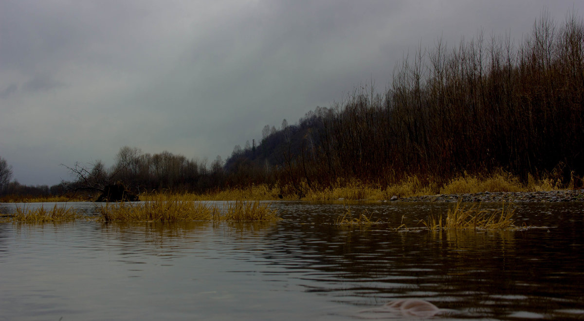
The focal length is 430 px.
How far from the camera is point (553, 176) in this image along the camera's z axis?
15.1 m

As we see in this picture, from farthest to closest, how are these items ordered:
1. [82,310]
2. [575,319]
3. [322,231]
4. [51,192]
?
1. [51,192]
2. [322,231]
3. [82,310]
4. [575,319]

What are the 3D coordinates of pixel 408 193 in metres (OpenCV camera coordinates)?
(4.44, 1.27, 16.53)

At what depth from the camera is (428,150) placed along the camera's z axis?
18.2 meters

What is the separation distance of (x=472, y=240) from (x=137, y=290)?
3.52 m

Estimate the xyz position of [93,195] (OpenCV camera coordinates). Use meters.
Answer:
(-13.62, 2.42, 29.70)

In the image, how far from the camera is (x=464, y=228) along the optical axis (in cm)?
595

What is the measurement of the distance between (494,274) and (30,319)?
100 inches

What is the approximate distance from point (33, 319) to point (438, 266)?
2454mm

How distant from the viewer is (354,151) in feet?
67.5

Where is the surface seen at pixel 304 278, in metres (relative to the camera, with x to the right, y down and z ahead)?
(0.08, 0.74, 2.72)

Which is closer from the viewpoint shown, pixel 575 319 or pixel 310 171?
pixel 575 319

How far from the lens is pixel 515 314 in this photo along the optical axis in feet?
5.94

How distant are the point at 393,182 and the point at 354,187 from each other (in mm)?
1708

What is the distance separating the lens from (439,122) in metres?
17.6

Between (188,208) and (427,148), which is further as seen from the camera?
(427,148)

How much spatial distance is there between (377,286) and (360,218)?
468cm

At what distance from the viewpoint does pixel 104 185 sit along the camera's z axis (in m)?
29.2

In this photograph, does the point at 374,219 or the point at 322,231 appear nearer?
the point at 322,231

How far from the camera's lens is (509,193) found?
13742mm

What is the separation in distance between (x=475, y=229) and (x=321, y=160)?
15786 millimetres

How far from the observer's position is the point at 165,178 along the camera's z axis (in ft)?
175

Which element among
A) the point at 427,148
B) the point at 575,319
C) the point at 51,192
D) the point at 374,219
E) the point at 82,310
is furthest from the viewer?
the point at 51,192
